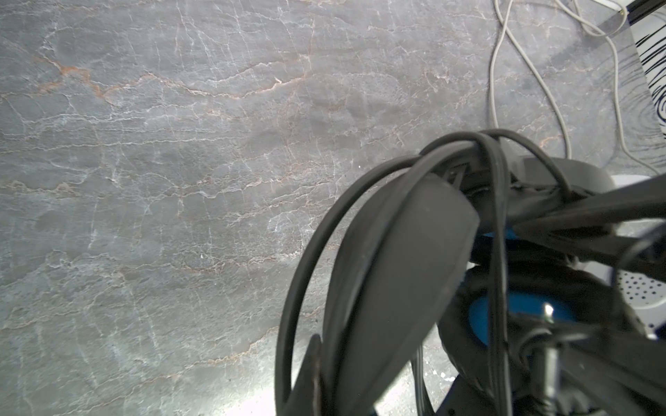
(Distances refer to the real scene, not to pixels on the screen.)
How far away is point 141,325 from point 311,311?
11.7 cm

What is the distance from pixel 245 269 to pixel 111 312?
0.281 ft

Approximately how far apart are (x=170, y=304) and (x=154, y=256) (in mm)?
34

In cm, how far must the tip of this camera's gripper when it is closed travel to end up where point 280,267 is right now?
10.4

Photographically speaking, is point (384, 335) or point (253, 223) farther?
point (253, 223)

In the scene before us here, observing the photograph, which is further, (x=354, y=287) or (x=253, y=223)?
(x=253, y=223)

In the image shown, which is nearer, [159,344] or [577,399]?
[577,399]

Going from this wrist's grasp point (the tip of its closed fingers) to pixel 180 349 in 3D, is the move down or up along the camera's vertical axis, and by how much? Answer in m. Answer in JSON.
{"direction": "down", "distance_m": 0.039}

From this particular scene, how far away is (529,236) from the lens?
133mm

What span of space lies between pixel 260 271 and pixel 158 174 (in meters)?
0.10

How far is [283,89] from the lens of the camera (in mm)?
217

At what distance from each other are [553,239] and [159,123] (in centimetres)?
27.4

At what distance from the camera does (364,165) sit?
0.23m

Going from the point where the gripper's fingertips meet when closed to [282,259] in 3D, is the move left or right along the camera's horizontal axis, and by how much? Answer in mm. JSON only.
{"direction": "left", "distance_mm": 38}

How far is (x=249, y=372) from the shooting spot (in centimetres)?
17.0

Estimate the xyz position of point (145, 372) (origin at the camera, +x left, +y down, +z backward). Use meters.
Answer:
(0.123, 0.099, -0.153)

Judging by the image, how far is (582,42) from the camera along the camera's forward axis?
15.60 inches

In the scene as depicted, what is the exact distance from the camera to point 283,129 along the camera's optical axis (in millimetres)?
211

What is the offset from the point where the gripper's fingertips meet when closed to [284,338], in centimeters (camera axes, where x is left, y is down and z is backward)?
(1.8, -0.2, -0.1)

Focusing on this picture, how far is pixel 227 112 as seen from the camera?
0.20m

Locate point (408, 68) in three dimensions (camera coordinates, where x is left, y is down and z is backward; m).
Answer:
(-0.091, -0.155, -0.269)

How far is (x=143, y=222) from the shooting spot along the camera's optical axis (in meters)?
0.17

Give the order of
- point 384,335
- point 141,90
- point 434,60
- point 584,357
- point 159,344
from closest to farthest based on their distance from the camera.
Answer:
point 384,335, point 584,357, point 159,344, point 141,90, point 434,60

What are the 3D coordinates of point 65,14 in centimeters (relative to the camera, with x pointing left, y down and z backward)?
(20.0, -13.9, -17.5)

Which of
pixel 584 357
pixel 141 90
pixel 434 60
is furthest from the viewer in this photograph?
pixel 434 60

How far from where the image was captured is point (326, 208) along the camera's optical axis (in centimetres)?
21.0

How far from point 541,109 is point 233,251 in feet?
1.44
